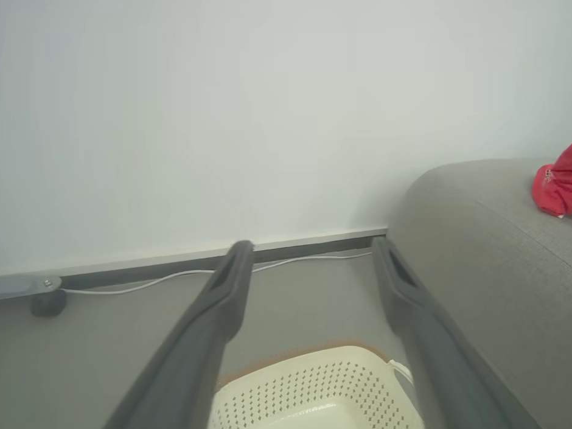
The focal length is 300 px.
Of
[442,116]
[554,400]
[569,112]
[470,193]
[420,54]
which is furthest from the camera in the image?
[569,112]

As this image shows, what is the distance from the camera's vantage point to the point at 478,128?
0.789 metres

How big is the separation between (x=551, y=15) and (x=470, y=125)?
30.1cm

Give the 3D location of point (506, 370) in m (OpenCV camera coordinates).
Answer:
(0.368, 0.262, 0.441)

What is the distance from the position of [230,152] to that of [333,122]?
0.234m

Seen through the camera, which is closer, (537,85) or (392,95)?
(392,95)

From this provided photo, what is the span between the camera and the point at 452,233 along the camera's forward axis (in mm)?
545

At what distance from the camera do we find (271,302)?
72.6cm

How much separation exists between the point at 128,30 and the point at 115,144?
19.6 centimetres

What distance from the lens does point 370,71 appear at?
2.041 ft

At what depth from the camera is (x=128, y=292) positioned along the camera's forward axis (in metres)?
0.729

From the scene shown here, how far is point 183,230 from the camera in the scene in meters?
0.727

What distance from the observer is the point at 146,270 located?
0.749m

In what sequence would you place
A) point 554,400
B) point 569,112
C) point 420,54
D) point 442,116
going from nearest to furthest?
point 554,400, point 420,54, point 442,116, point 569,112

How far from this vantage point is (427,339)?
65 mm

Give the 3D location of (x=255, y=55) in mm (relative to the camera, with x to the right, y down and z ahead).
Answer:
(-54, -289, 554)

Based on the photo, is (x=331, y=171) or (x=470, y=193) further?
(x=331, y=171)

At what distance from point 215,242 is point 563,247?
0.701 metres

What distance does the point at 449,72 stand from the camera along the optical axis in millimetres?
668

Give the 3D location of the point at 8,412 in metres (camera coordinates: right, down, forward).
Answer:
(-0.464, 0.330, 0.499)

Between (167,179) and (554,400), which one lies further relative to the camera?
(167,179)

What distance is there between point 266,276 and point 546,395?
616 millimetres

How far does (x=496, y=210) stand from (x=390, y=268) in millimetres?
525
